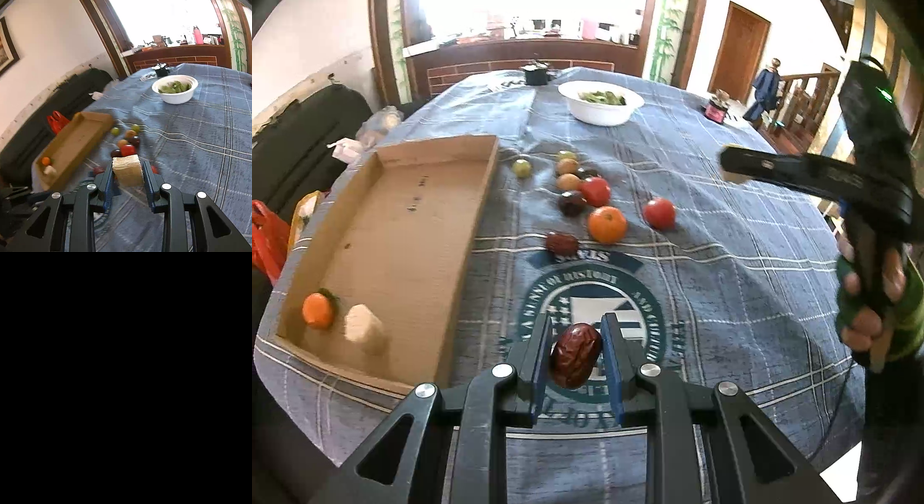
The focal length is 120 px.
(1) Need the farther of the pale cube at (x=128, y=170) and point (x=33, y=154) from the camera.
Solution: Looks like point (x=33, y=154).
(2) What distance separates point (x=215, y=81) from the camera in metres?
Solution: Maybe 0.361 m.
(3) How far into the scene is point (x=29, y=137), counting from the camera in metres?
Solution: Estimated at 0.991 m.
